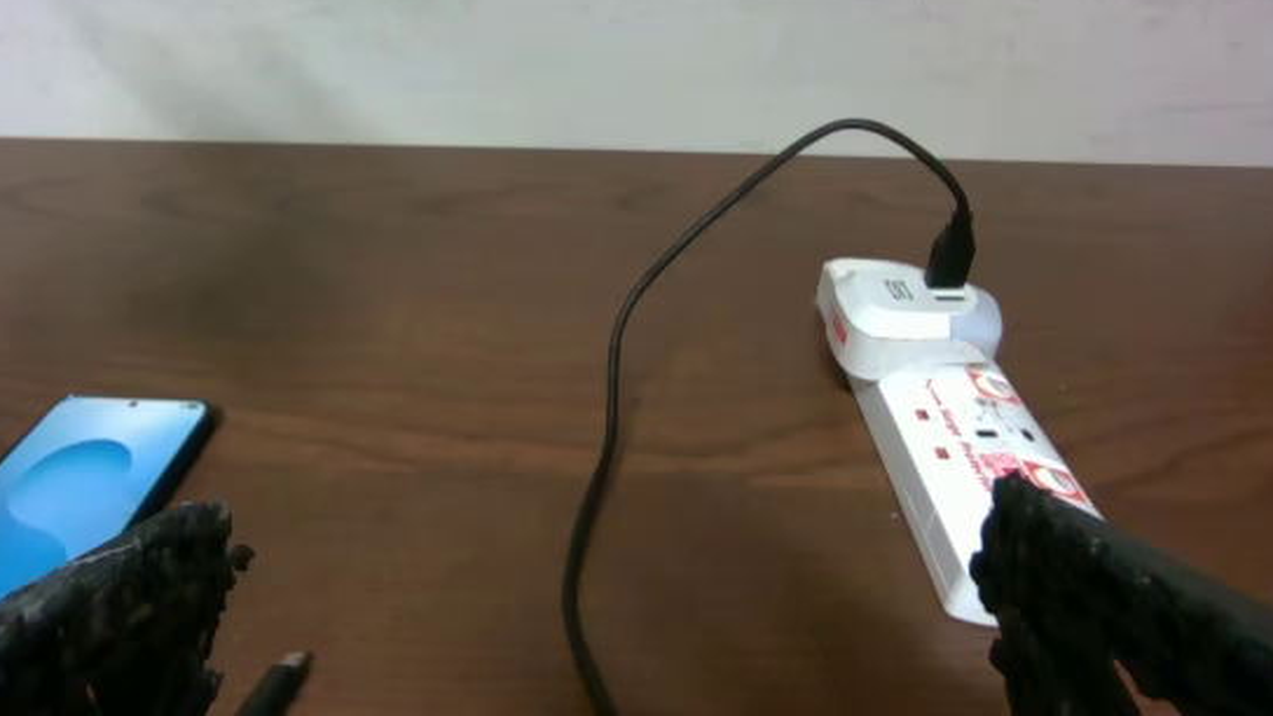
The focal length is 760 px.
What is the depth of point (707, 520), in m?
0.297
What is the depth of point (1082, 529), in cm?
7.7
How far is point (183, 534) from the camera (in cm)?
8.5
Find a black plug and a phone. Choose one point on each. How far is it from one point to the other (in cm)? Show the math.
Black plug: at (951, 256), depth ≈ 32.4 cm
Phone: at (87, 473), depth ≈ 30.5 cm
Offset in the image plane ≈ 36.9 cm
Depth offset = 32.4 - 30.5 = 1.9 cm
Total distance = √(offset in the image plane² + depth offset²) = √(36.9² + 1.9²) = 36.9 cm
